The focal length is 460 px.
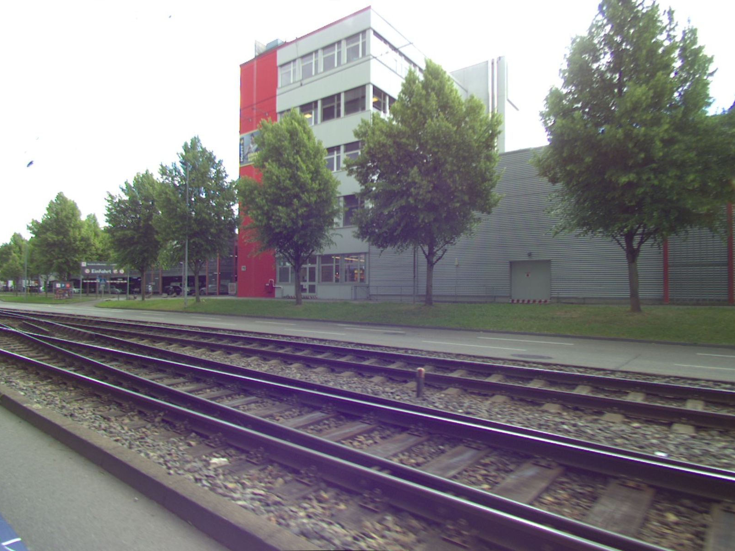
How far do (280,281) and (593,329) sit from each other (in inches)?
1100

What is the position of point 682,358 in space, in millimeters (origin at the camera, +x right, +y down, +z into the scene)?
(7089, 1827, 10865)

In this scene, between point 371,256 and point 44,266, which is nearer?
point 371,256

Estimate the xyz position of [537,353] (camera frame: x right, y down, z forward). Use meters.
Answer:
(3.91, 1.75, 10.90)

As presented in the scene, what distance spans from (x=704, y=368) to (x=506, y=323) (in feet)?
35.6

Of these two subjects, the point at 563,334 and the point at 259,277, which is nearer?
the point at 563,334

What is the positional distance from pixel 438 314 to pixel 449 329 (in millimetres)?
2432

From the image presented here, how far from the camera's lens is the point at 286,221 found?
26.5 m

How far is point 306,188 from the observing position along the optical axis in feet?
92.6

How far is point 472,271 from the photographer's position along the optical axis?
30090mm

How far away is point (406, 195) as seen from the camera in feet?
74.6

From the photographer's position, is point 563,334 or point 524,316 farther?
point 524,316

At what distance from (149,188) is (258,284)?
12.7 m

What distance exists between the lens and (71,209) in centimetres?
5362

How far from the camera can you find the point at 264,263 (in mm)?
41509

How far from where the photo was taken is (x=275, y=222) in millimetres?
26776

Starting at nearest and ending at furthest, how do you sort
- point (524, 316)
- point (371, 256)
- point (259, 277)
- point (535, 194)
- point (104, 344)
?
point (104, 344) → point (524, 316) → point (535, 194) → point (371, 256) → point (259, 277)

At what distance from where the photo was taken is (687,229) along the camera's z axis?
63.3ft

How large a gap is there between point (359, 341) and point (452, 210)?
14.2 m

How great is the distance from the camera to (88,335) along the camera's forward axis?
12.1m

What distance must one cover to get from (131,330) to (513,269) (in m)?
21.9

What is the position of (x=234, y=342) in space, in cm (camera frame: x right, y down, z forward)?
(-359, 175, 1208)

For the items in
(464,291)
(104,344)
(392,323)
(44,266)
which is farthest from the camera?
(44,266)
